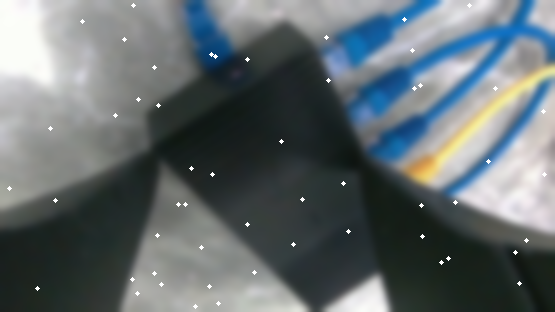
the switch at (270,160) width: 6.6 cm.
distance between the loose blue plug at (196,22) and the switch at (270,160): 5.9 cm.
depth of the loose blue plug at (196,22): 13.5 cm.
